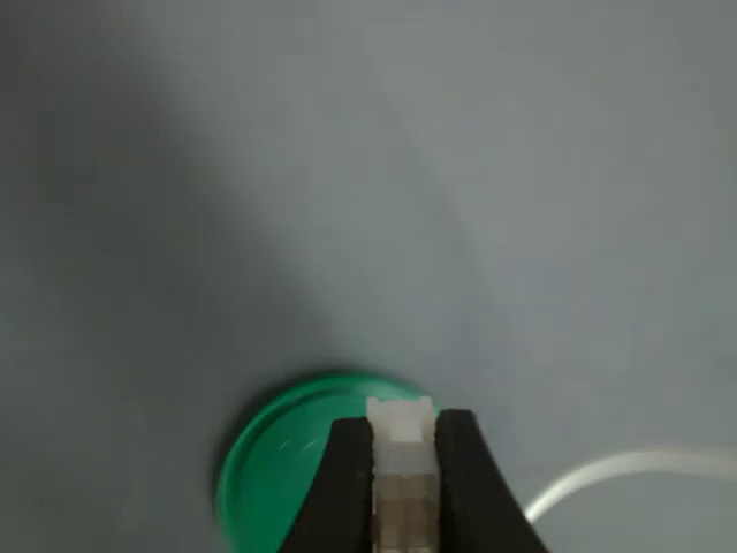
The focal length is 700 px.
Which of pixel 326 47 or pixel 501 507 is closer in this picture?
pixel 501 507

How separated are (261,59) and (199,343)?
86 millimetres

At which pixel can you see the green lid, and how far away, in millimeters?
(282, 461), 225 millimeters

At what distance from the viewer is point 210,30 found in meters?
0.196

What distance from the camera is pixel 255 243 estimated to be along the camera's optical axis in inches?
8.30

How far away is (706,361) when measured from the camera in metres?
0.240

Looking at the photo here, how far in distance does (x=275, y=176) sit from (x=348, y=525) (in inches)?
5.44

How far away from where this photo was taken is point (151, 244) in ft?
0.678

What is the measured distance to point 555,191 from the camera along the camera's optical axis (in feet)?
0.722

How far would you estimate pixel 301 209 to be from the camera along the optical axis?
21.1 cm

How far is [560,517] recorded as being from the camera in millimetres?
246

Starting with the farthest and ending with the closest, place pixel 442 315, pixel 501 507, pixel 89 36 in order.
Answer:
pixel 442 315
pixel 89 36
pixel 501 507

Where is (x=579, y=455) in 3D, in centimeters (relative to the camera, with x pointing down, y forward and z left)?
(6.1, 24.2, -7.2)

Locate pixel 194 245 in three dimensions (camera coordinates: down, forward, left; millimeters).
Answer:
(-10, 208, 52)

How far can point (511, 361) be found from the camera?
23.1 cm

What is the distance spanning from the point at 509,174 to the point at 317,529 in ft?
0.506

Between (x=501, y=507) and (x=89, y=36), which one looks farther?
(x=89, y=36)

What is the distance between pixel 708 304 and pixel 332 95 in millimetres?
142

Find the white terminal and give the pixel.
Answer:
(401, 432)
